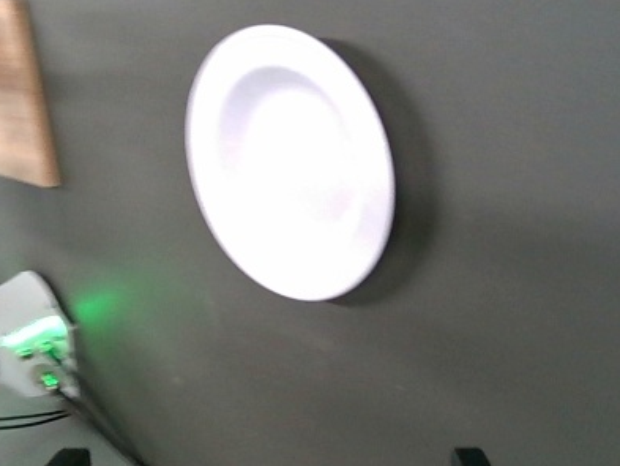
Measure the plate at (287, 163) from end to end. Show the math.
True size ≈ 21.7 cm
Edges: (245, 28), (335, 298)
Size in the image = √((335 − 245)² + (298 − 28)²) = 285 px
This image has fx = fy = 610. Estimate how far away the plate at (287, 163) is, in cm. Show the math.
Depth = focal length × true size ÷ size in the image = 610 × 21.7 ÷ 285 = 46.4 cm
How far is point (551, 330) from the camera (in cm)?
40.4
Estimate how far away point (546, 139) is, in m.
0.368
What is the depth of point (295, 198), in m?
0.512
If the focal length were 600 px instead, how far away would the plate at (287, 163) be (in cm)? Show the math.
Depth = focal length × true size ÷ size in the image = 600 × 21.7 ÷ 285 = 45.7 cm
